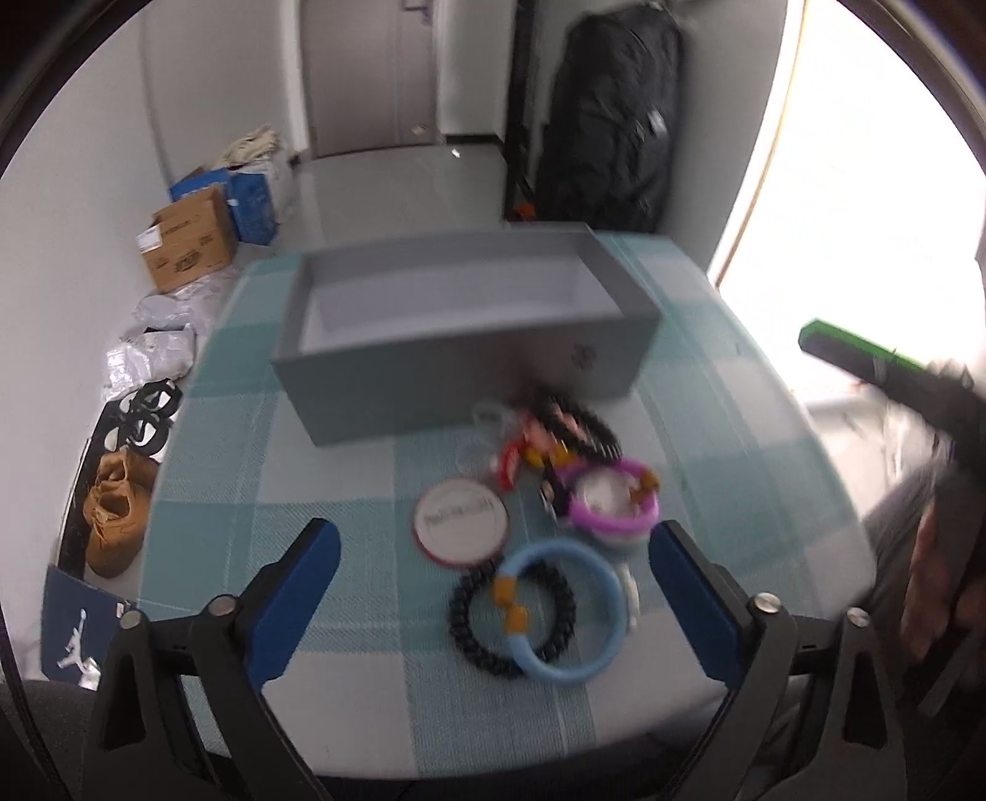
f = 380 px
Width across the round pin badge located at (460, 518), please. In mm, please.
About 41 mm.
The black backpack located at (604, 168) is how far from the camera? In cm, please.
It's roughly 43.2 cm from the lens.
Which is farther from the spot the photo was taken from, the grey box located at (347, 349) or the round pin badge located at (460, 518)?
The more distant is the round pin badge.
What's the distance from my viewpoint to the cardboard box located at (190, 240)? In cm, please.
About 70.3 cm from the camera.
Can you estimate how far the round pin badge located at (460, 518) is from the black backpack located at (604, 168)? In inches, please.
Looks like 20.0 in.
